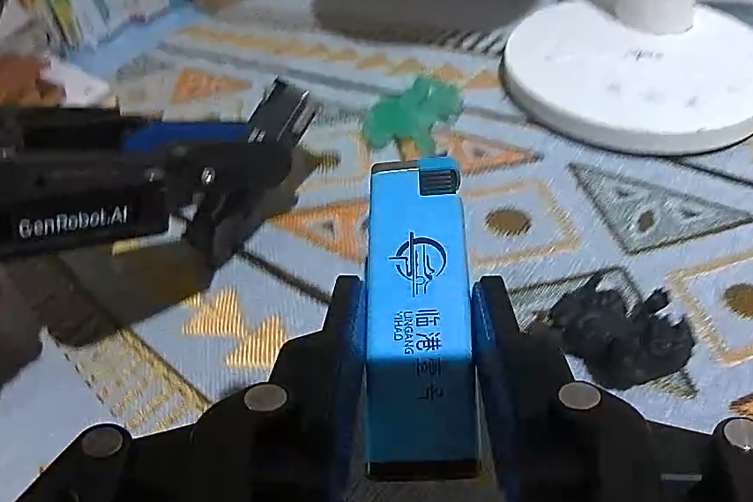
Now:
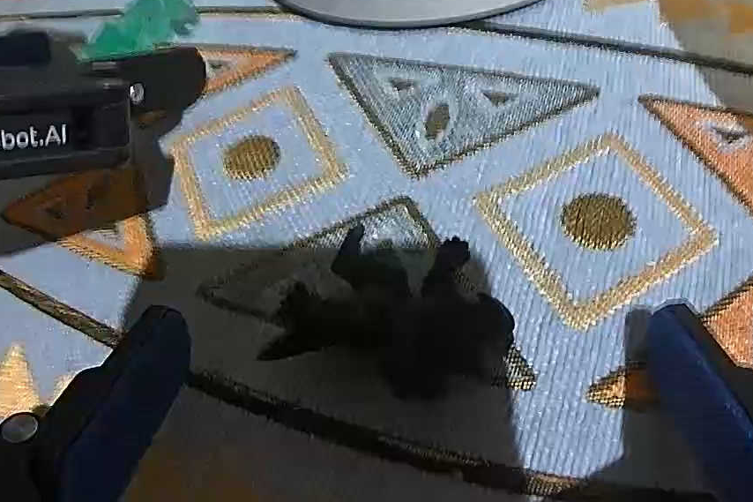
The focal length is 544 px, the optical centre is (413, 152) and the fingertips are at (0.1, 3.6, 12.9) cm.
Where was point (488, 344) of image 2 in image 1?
[671, 365]
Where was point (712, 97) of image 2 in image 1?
out of view
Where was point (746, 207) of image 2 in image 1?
out of view
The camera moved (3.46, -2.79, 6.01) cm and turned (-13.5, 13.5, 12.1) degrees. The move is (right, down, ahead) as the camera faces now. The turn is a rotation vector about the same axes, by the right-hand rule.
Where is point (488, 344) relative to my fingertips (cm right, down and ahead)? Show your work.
Match in image 1: (671, 365)
Lens distortion: too large to triangulate
Estimated depth ≈ 11.5 cm
Right of the camera ≈ 1.7 cm
Down from the camera ≈ 4.3 cm
From the fingertips = (right, down, depth) - fingertips = (1.7, 4.3, 11.5) - (0.1, 3.6, 12.9) = (1.6, 0.7, -1.4) cm
If I closed now, would that point be between the fingertips? yes
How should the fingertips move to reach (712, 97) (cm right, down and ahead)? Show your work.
Match in image 1: out of view, so can't triangulate
Estimated depth ≈ 14.7 cm
Right of the camera ≈ 9.1 cm
Down from the camera ≈ -1.7 cm
From the fingertips = (right, down, depth) - fingertips = (9.1, -1.7, 14.7) - (0.1, 3.6, 12.9) = (9.0, -5.3, 1.8) cm
If I closed now, would that point be between the fingertips? no
